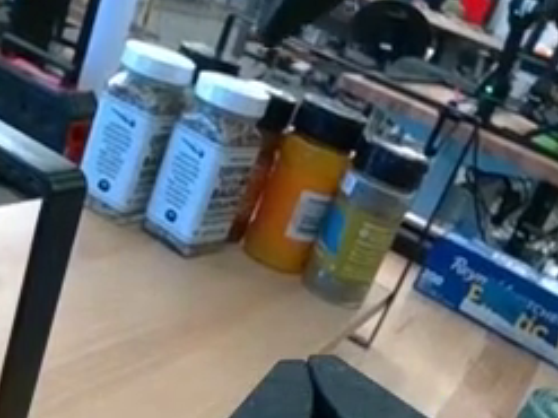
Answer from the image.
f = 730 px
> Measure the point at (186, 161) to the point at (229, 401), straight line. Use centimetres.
The distance is about 15.5 centimetres.
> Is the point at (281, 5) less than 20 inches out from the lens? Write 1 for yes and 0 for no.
1
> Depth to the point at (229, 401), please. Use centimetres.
Estimated at 32.2 centimetres.
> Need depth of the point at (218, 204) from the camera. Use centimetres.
Looks like 43.2 centimetres.
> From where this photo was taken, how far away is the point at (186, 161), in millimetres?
423 millimetres or so.
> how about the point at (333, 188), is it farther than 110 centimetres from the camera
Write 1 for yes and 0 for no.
0
